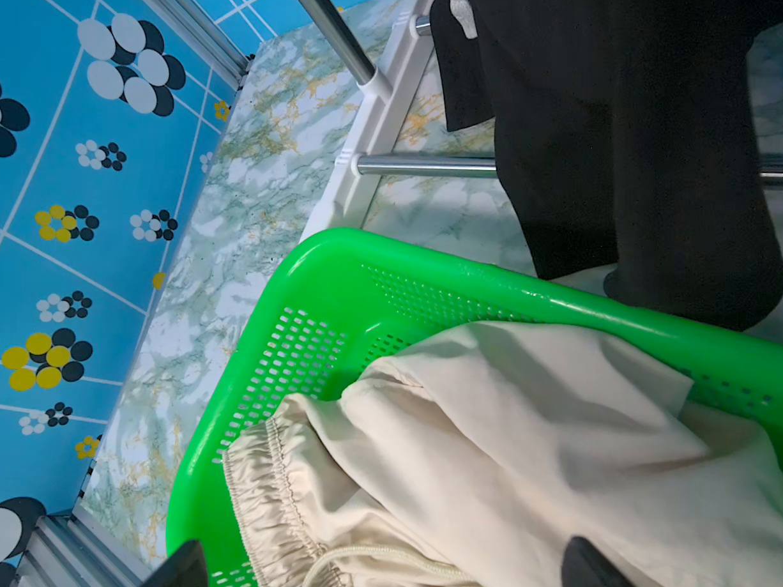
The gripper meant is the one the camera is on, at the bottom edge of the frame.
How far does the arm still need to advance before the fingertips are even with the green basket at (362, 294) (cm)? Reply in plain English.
Only counting the approach direction, the green basket is forward of the fingertip plane by 26.8 cm.

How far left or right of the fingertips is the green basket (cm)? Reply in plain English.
Laterally, the green basket lies away from the gripper tips by 1.0 cm left.

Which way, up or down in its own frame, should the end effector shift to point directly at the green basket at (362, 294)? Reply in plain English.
To aim directly at the green basket at (362, 294), the end effector must shift, in its own frame, down.

